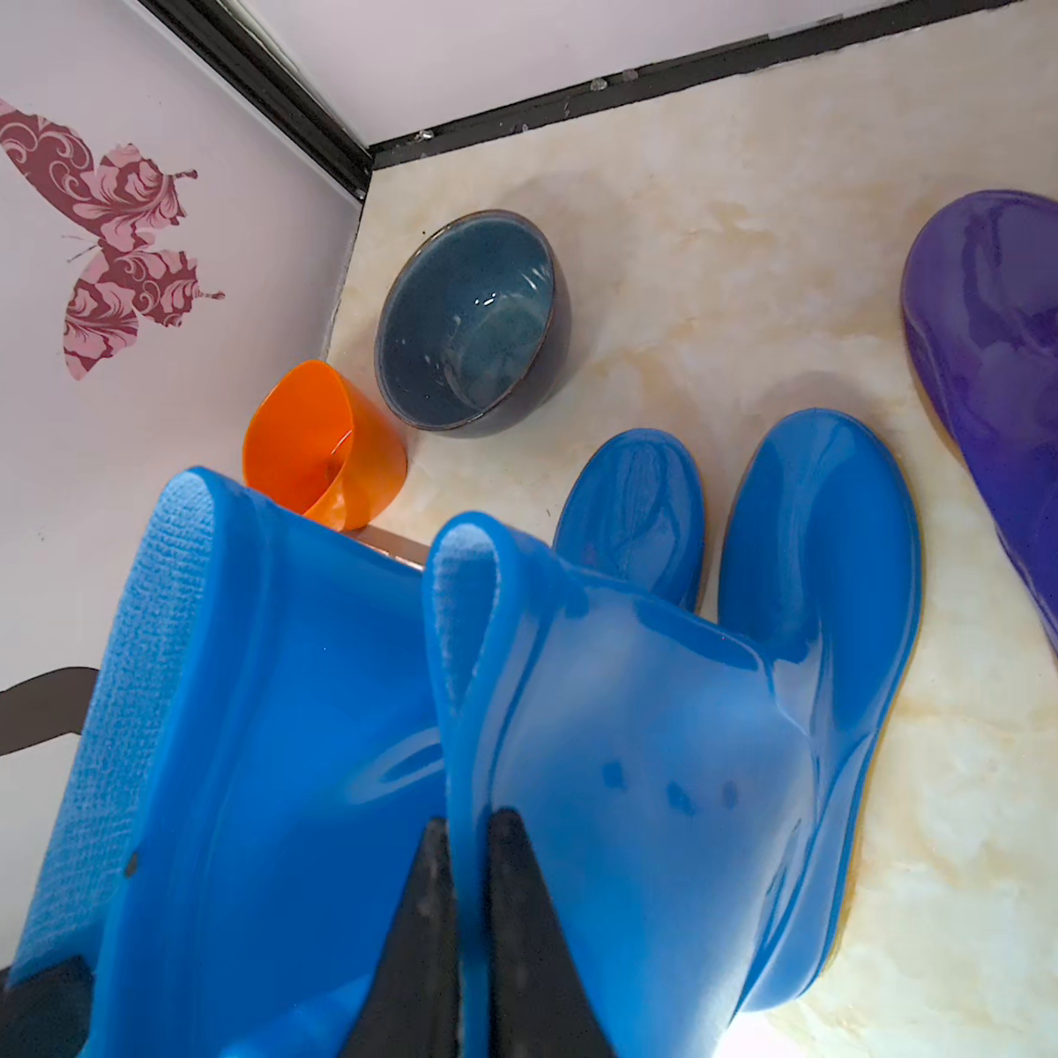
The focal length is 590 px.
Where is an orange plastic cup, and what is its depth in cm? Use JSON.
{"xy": [320, 450], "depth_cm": 50.4}
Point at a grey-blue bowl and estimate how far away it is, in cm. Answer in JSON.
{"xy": [473, 332], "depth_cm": 43.7}
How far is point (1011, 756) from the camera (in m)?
0.248
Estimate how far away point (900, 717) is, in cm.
27.0
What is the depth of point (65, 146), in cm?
42.6
